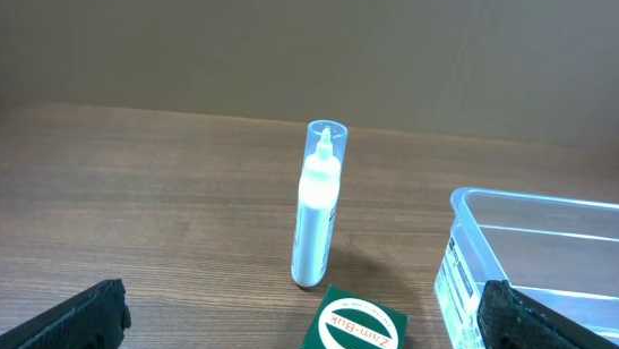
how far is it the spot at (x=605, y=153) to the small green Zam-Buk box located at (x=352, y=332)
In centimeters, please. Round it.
about 67 cm
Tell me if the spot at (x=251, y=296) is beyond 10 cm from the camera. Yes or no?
yes
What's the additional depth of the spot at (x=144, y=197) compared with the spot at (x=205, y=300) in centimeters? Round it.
about 11 cm
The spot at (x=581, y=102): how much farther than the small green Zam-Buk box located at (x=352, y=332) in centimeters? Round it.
about 37 cm
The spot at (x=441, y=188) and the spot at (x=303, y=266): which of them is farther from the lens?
the spot at (x=441, y=188)
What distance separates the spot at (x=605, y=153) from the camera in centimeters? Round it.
about 67 cm
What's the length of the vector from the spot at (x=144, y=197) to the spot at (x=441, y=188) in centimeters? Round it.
about 37 cm
